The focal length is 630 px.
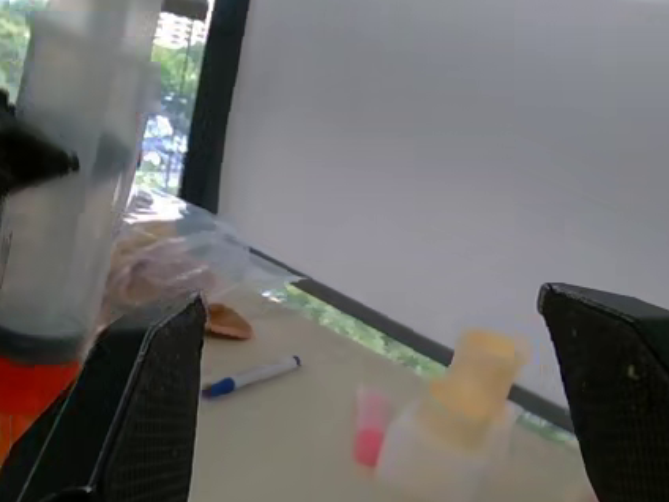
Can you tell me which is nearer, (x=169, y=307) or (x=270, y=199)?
(x=169, y=307)

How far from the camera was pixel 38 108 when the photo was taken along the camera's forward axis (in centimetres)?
22.2

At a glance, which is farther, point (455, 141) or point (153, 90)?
point (455, 141)

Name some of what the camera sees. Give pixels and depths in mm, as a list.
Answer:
- blue pen (251, 378): 546 mm

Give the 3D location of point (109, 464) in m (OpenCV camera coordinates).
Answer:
(-0.022, 0.021, 0.060)

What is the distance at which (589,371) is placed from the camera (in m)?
0.088

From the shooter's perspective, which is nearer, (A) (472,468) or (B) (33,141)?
(B) (33,141)

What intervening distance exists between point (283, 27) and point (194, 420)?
86.4 centimetres

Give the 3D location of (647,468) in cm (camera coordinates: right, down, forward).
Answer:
(3.6, 2.5, 7.3)

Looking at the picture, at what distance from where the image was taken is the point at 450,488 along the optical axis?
17.59 inches

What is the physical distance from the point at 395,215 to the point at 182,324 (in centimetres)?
72.7

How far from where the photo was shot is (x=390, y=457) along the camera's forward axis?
0.459 meters

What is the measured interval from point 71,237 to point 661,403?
0.214 meters

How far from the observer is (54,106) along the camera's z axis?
0.728ft

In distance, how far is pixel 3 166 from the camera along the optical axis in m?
0.214

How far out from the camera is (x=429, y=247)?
0.783 meters

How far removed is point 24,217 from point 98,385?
0.597ft

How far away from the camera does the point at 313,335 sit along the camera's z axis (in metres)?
0.683
